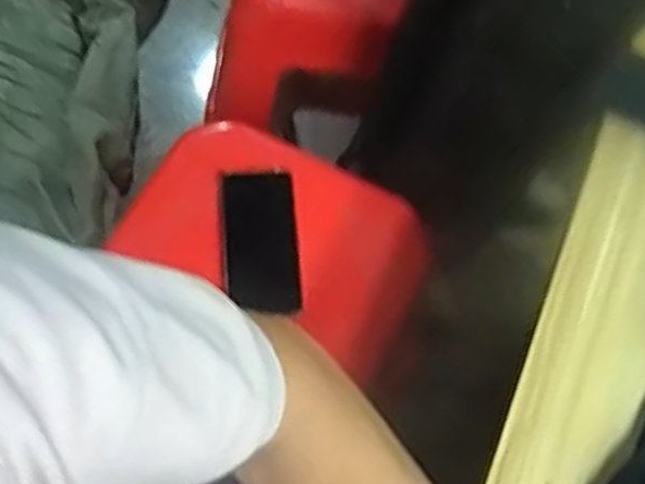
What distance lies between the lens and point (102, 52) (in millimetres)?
1366

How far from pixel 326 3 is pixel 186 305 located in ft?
2.439

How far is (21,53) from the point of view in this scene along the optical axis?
1.442 meters

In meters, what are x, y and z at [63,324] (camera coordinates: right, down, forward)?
(-0.081, 0.026, 0.255)

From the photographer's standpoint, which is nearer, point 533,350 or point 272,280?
point 533,350

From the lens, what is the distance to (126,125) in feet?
4.664

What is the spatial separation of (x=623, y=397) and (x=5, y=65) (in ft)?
3.952

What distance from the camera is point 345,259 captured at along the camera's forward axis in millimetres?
831

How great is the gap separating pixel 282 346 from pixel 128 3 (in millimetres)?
1125

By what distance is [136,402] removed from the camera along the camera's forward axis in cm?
29.0

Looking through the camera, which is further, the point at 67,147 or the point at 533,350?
the point at 67,147

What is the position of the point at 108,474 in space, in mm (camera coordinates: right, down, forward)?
(-79, 85, 300)

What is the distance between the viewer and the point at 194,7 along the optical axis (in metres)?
1.530

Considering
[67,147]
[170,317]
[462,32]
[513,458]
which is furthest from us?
[67,147]

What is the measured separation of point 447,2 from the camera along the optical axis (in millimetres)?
800

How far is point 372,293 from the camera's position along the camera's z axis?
0.825 m

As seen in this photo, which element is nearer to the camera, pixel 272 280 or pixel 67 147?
pixel 272 280

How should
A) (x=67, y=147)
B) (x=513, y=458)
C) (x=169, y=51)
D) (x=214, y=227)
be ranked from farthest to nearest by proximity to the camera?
(x=169, y=51) → (x=67, y=147) → (x=214, y=227) → (x=513, y=458)

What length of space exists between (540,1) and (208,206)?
0.370 m

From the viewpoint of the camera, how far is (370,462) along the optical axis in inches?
15.99

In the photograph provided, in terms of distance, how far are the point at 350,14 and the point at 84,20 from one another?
590 mm

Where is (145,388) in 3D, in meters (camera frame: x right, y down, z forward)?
(-0.064, 0.053, 0.293)

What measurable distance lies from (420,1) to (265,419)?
0.593 metres
